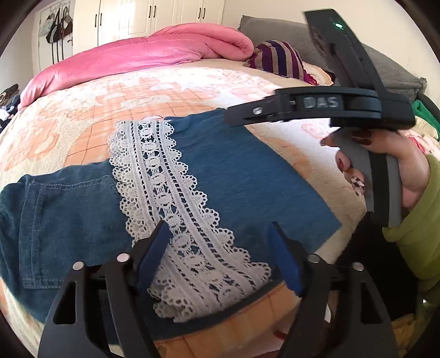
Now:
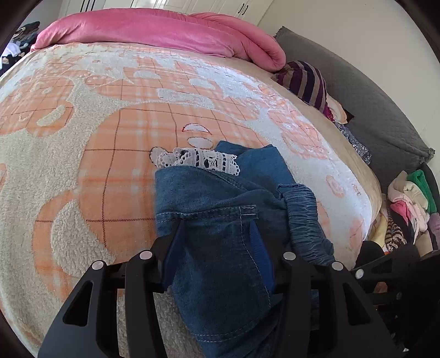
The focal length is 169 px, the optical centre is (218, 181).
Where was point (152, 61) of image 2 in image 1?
[120, 85]
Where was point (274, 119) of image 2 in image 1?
[238, 93]
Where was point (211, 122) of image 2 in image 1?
[166, 110]
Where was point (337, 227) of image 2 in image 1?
[323, 166]
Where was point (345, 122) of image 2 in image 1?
[331, 82]
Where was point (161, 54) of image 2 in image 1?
[128, 77]
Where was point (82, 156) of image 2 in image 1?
[65, 160]
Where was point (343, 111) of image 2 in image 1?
[324, 73]
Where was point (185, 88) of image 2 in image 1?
[145, 95]
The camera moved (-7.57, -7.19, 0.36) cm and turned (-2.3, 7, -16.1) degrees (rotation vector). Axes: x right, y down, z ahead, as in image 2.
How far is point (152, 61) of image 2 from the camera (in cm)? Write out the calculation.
Same point in image 1: (120, 85)
Lens distortion: too large to triangulate
Estimated depth: about 34.0 cm
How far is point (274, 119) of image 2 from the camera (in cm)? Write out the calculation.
Same point in image 1: (238, 93)
Lens distortion: too large to triangulate
Estimated depth: about 38.9 cm
